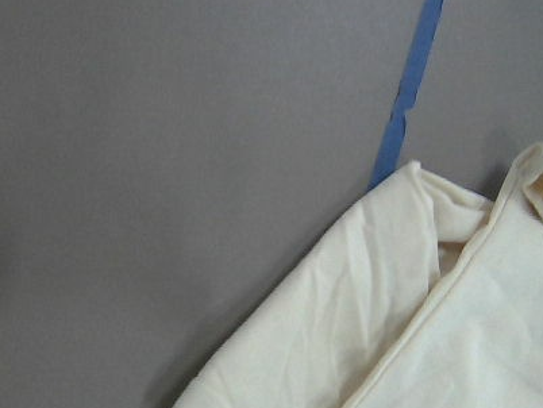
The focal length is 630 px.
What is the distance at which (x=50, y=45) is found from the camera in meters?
0.21

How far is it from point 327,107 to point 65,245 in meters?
0.12

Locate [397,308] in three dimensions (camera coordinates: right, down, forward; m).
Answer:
(0.049, 0.041, 0.247)

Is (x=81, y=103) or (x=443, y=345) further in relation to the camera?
(x=443, y=345)

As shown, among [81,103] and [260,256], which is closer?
[81,103]

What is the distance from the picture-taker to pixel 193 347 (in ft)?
0.74

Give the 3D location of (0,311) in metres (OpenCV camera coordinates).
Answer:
(-0.087, 0.035, 0.199)

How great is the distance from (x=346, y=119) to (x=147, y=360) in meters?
0.12

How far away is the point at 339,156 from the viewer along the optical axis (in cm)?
25.6

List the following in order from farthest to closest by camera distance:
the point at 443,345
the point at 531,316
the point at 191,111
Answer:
1. the point at 531,316
2. the point at 443,345
3. the point at 191,111

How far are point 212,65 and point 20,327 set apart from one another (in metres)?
0.12

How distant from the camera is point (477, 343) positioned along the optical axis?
26.6cm

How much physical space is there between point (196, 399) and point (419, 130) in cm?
14.6

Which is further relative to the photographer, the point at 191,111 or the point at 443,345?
the point at 443,345

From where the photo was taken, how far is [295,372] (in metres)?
0.23

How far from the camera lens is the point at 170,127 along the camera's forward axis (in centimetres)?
22.8

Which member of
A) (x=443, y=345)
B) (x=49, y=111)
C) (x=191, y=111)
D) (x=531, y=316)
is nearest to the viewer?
(x=49, y=111)

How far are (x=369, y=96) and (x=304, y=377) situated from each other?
0.12m

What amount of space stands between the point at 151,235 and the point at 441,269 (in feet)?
0.40

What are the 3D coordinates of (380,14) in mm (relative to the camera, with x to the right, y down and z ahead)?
(45, -80, 269)

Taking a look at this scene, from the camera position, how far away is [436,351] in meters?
0.25

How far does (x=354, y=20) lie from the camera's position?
263 millimetres

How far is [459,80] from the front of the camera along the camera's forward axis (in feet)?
0.93
